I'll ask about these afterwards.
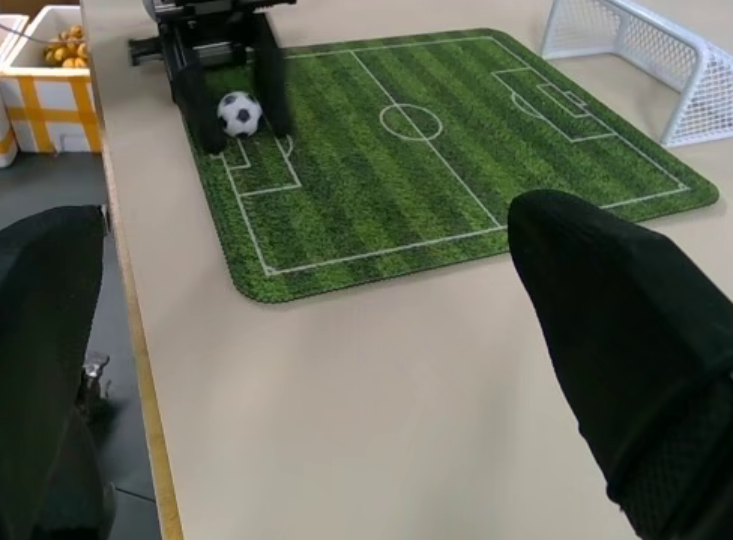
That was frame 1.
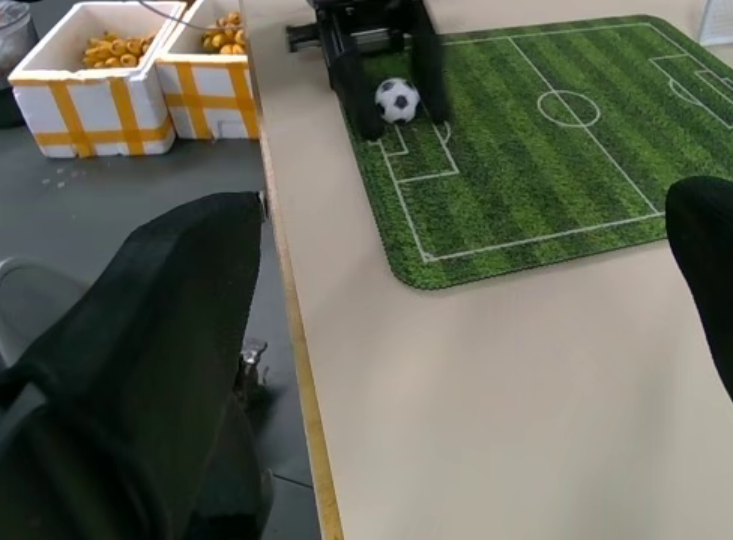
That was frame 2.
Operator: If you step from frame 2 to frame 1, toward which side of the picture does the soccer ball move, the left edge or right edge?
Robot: Left edge.
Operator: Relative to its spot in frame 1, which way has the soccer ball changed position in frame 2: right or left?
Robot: Right.
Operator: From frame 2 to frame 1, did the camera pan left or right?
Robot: Right.
